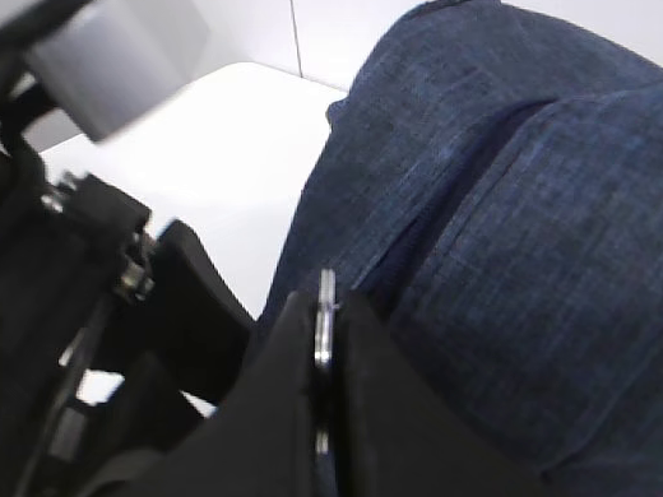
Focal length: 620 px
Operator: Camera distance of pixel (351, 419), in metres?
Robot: 0.081 metres
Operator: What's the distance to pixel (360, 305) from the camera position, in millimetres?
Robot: 115 millimetres
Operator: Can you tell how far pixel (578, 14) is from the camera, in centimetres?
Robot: 44.7 centimetres
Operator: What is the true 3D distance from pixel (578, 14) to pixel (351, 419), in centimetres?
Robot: 45.0 centimetres
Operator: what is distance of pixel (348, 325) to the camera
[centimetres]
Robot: 10.5 centimetres
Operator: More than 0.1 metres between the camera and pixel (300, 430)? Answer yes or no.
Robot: no
